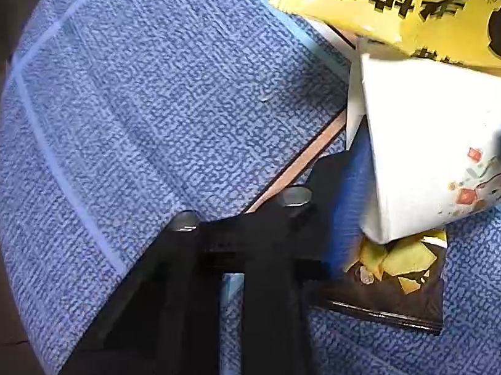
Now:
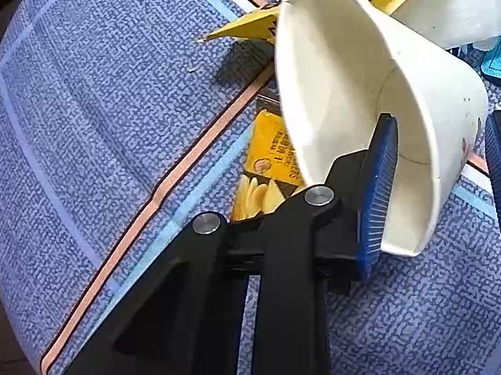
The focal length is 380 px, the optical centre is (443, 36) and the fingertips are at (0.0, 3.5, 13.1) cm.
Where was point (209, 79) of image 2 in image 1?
[286, 111]
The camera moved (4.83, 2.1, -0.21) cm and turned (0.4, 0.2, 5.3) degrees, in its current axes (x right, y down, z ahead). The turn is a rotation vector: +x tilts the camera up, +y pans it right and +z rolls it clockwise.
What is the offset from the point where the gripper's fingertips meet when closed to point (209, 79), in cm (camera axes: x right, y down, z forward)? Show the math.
In image 1: (286, 111)
Lens distortion: too large to triangulate
Depth: about 16.5 cm
Right of the camera: about -11.8 cm
Down from the camera: about 2.2 cm
Offset = (right, down, depth) - fingertips = (-11.8, 2.2, 16.5) - (0.0, 3.5, 13.1) = (-11.8, -1.3, 3.4) cm
Would the fingertips close on that exact spot? no
